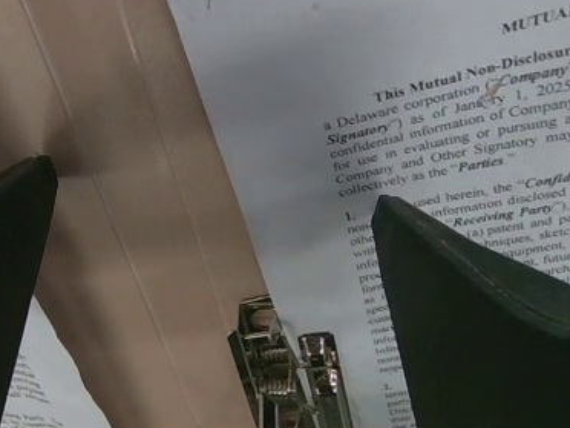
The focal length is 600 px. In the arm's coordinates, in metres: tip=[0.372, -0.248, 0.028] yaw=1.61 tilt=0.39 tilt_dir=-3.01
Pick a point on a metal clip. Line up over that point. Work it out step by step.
Metal clip: at (304, 421)
Where the gripper would land: (207, 193)
Error right in the picture: about 0.029 m
Error up in the picture: about -0.090 m
Picture right, in the arm's axes = (cos(yaw), sin(yaw)) = (cos(1.61), sin(1.61)) = (-0.039, 0.999)
Picture up, in the arm's axes = (-sin(yaw), cos(yaw)) = (-0.999, -0.039)
Move = error right * picture right + error up * picture up = 0.029 * (-0.039, 0.999) + (-0.090) * (-0.999, -0.039) = (0.089, 0.032) m
New position = tip + move = (0.372, -0.248) + (0.089, 0.032) = (0.461, -0.216) m
Length of the move = sqrt(0.089^2 + 0.032^2) = 0.095 m
Lined up already (within 0.02 m)? 0.095 >= 0.02, so no
